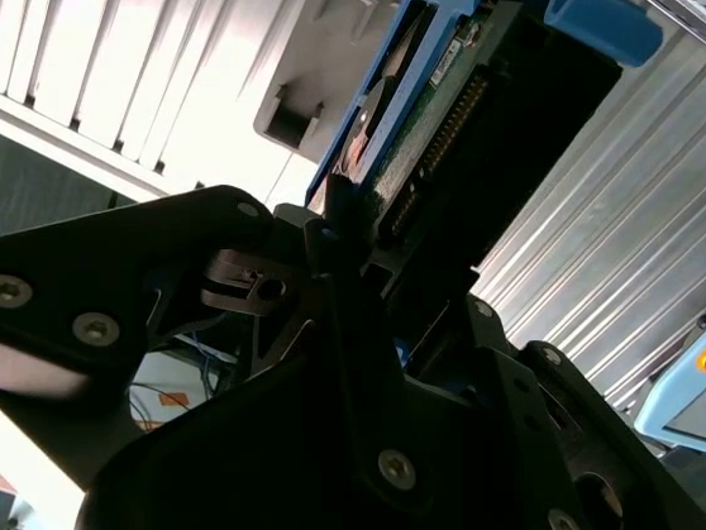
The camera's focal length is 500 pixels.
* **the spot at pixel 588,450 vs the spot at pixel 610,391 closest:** the spot at pixel 588,450
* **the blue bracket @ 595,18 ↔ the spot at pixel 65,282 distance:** 10.3 cm
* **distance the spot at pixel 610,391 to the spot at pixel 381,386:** 60.4 cm
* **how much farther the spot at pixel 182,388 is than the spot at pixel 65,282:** 145.1 cm
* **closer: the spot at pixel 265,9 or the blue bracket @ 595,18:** the blue bracket @ 595,18
